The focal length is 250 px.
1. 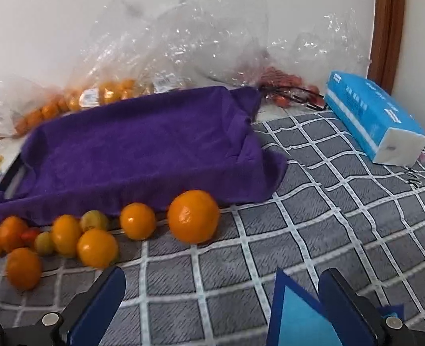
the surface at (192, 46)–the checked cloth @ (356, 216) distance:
341 millimetres
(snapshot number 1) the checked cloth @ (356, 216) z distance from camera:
191 millimetres
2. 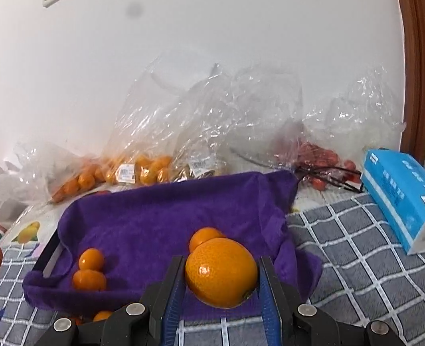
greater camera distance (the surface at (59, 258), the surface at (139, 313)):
The surface at (59, 258)
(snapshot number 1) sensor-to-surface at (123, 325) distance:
139 millimetres
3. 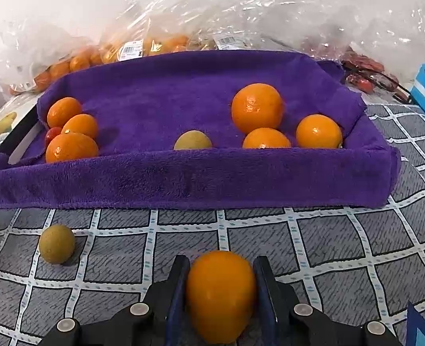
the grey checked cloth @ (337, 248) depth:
121 millimetres
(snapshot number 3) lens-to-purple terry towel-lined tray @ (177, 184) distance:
140 millimetres
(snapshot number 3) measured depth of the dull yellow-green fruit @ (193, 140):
159 millimetres
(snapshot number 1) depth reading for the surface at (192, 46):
365 millimetres
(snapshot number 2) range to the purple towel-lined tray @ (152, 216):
368 millimetres
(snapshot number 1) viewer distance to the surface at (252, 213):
214 millimetres
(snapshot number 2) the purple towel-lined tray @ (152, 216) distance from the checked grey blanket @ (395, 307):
344 millimetres
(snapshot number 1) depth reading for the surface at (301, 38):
430 millimetres
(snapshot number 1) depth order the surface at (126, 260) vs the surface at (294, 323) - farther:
The surface at (126, 260)
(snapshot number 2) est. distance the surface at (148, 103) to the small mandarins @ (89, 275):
327 millimetres
